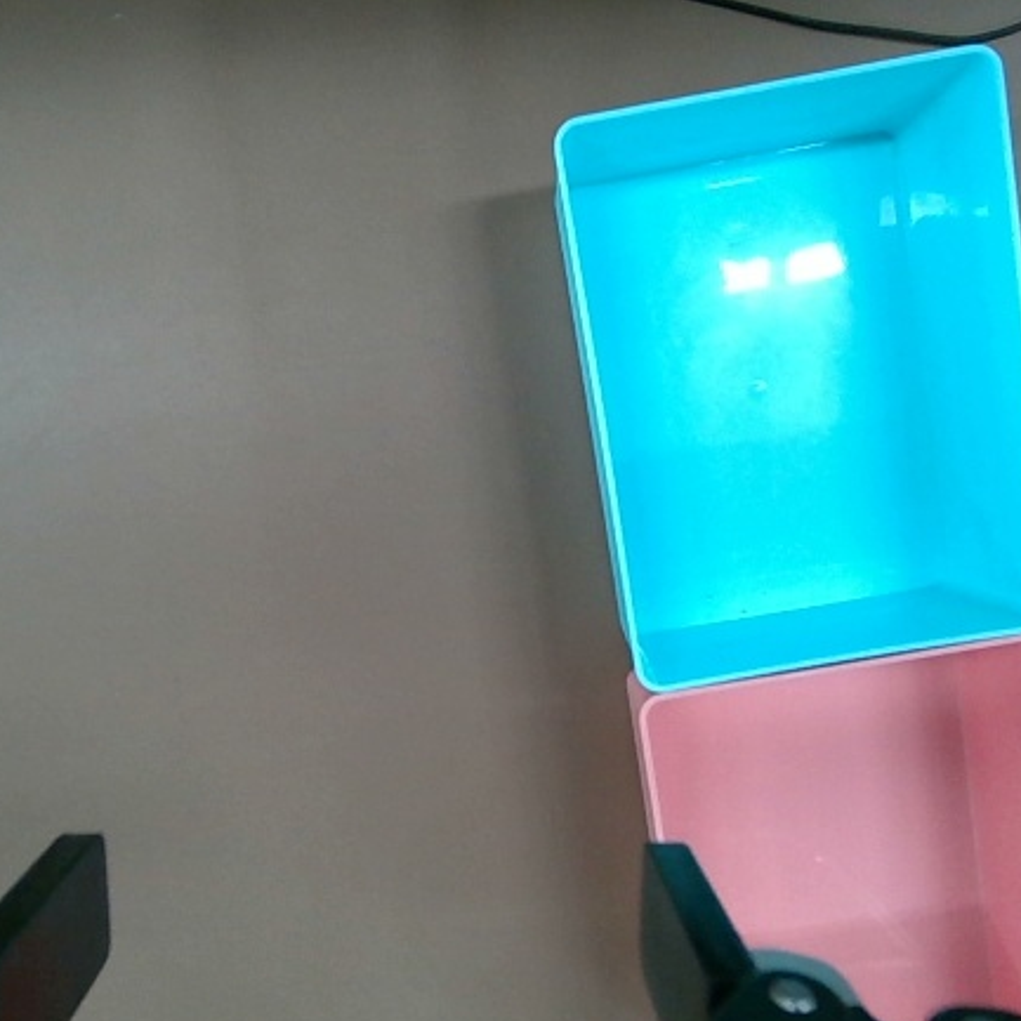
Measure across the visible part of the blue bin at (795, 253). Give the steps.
True size: about 32.6 cm
Edge pixels: (771, 83), (861, 656)
Size in pixels = sqrt((861 - 771)^2 + (656 - 83)^2) = 580 px
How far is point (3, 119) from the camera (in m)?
0.597
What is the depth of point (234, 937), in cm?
63.9
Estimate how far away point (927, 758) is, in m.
0.616
